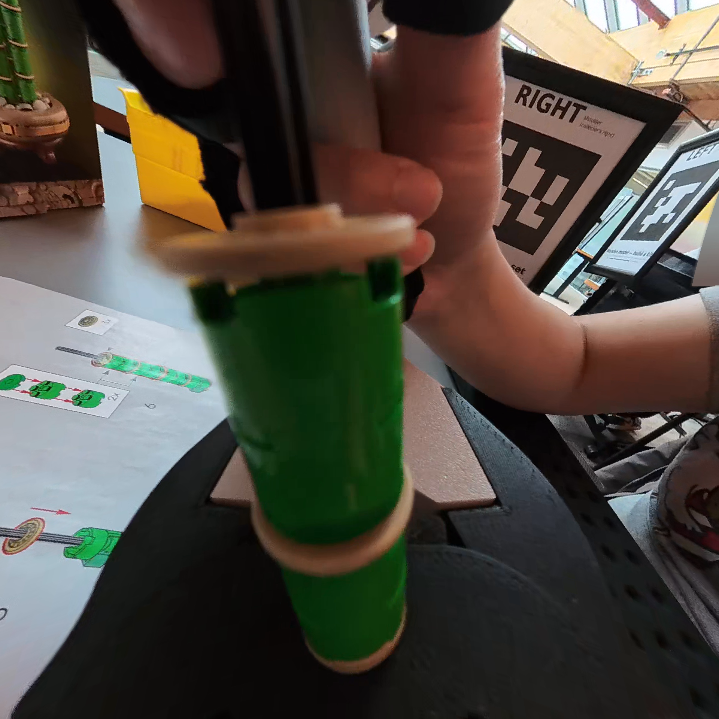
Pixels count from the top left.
Question: how far away is the surface at column 17, row 76 from the camera in this shot
Answer: The depth is 0.212 metres.

Question: Need to know if the surface at column 77, row 390 is further from the camera than the surface at column 88, row 306. Answer yes or no.
Answer: No

Question: i need the depth for the surface at column 573, row 115
Answer: Its depth is about 0.421 metres.

Question: Measure the straight-line distance from the surface at column 77, row 390 to the surface at column 652, row 193.
Answer: About 1.069 metres, straight-line.

Question: Using depth, how far is the surface at column 49, row 606 from the surface at column 88, row 306?
Answer: About 0.180 metres apart.

Question: Camera-to-surface at column 49, row 606 range?
Answer: That's 0.103 metres.

